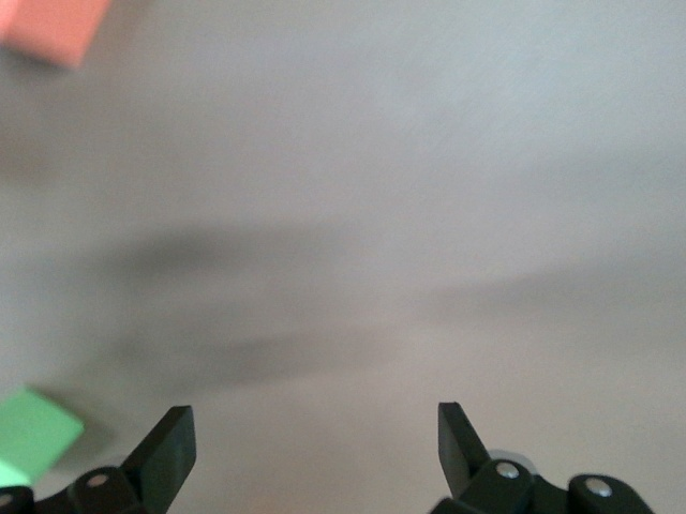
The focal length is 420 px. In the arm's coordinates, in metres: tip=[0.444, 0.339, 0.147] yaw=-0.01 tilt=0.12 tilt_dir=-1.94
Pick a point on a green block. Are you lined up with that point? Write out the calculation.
Green block: at (39, 431)
Where the gripper would land: (337, 293)
Gap right in the image ≈ -0.229 m
Gap up in the image ≈ -0.101 m
Image right, in the arm's axes = (cos(yaw), sin(yaw)) = (cos(-0.01), sin(-0.01)) = (1.000, -0.010)
Image up, in the arm's axes = (-sin(yaw), cos(yaw)) = (0.010, 1.000)
Move = gap right × image right + gap up × image up = -0.229 × (1.000, -0.010) + (-0.101) × (0.010, 1.000) = (-0.230, -0.099) m
Target = tip + move = (0.444, 0.339) + (-0.230, -0.099) = (0.214, 0.240) m
Length of the move = √((-0.230)² + (-0.099)²) = 0.250 m
Lined up (within 0.02 m)? 0.250 ≥ 0.02, so no
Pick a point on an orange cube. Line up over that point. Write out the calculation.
Orange cube: at (54, 31)
Where the gripper would land: (337, 293)
Gap right in the image ≈ -0.167 m
Gap up in the image ≈ 0.176 m
Image right, in the arm's axes = (cos(yaw), sin(yaw)) = (cos(-0.01), sin(-0.01)) = (1.000, -0.010)
Image up, in the arm's axes = (-sin(yaw), cos(yaw)) = (0.010, 1.000)
Move = gap right × image right + gap up × image up = -0.167 × (1.000, -0.010) + 0.176 × (0.010, 1.000) = (-0.165, 0.178) m
Target = tip + move = (0.444, 0.339) + (-0.165, 0.178) = (0.279, 0.517) m
Length of the move = √((-0.165)² + 0.178²) = 0.243 m
Already lined up (within 0.02 m)? 0.243 ≥ 0.02, so no
